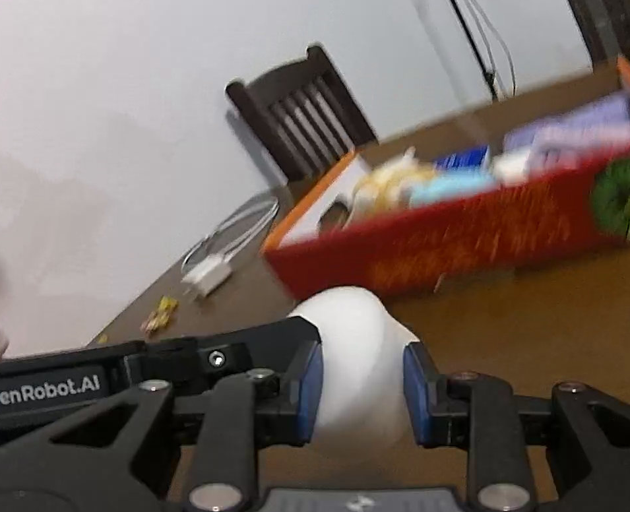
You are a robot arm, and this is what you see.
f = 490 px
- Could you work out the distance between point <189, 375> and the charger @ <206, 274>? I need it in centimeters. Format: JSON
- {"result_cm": 47.6}
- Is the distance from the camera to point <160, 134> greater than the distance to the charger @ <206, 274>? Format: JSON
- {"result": true}
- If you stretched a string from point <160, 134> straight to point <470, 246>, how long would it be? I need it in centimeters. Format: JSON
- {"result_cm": 73.6}
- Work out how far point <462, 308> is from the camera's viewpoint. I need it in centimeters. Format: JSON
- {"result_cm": 32.3}
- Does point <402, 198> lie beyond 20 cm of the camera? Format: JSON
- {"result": true}
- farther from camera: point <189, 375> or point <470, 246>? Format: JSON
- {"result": "point <470, 246>"}
